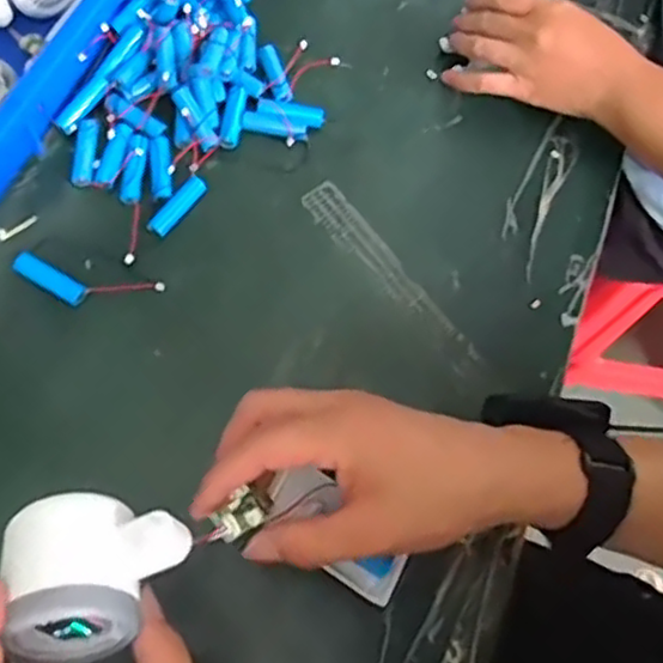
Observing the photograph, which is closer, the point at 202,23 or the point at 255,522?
the point at 255,522

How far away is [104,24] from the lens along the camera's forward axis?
1.771 feet

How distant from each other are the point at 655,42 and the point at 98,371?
1.724ft

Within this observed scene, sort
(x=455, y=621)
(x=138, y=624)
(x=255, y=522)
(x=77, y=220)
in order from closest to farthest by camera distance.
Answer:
(x=138, y=624) → (x=255, y=522) → (x=455, y=621) → (x=77, y=220)

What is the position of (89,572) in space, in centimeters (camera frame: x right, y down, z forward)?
(-9.9, 9.5, 32.1)

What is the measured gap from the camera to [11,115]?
1.576 ft

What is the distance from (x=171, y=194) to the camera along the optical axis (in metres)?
0.527

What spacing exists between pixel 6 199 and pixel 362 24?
319mm

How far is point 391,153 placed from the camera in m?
0.575

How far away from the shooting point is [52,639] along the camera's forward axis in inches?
13.18

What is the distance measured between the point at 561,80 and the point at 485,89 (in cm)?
5.6

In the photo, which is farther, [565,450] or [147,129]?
[147,129]

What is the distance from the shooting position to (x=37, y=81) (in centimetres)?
49.9

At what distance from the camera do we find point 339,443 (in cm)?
36.6

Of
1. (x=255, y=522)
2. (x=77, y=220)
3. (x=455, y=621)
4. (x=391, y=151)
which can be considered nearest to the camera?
(x=255, y=522)

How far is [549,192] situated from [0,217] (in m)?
0.395

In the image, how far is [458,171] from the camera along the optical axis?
585 mm

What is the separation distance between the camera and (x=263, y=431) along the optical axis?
0.385m

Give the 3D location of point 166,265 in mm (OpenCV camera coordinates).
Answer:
(-114, -48, 518)

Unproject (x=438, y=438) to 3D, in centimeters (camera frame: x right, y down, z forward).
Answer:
(5.2, 5.0, 38.3)

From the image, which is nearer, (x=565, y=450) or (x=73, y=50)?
(x=565, y=450)

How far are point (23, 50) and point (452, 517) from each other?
0.465 metres

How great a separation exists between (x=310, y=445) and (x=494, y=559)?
0.172 m
